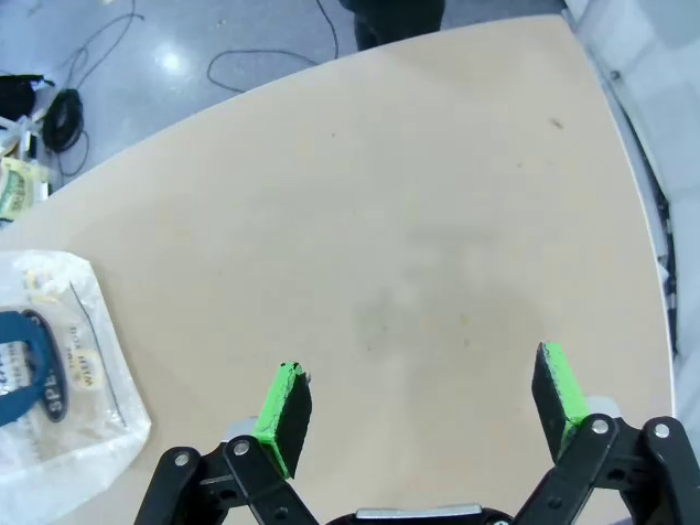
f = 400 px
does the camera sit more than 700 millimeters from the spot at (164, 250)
no
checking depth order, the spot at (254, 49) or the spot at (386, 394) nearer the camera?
spot at (386, 394)
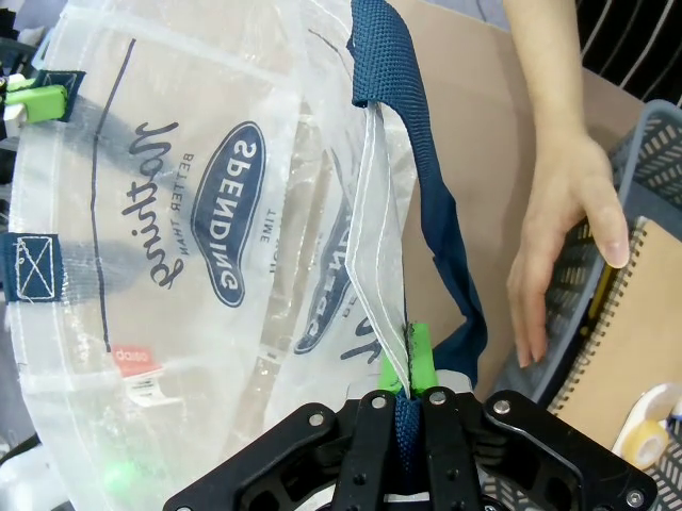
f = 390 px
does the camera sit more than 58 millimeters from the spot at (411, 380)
yes
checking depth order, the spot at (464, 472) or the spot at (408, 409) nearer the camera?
spot at (464, 472)
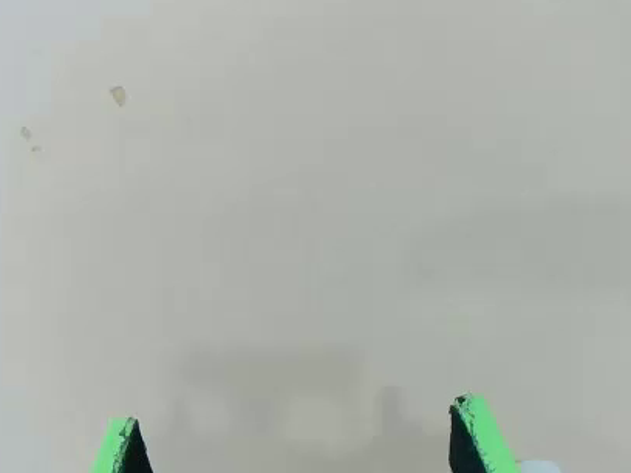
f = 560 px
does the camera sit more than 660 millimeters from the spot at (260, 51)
no
